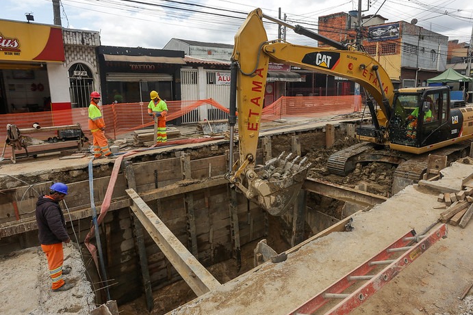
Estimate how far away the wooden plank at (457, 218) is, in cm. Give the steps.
Opposite edges: (464, 208), (454, 225)
Real span ~ 30.9 cm
Span in pixels = sqrt((464 - 454)**2 + (225 - 208)**2) = 20 px
Focal length ~ 310 px
Distance = focal length * real span / span in pixels = 310 * 30.9 / 20 = 478.9 cm
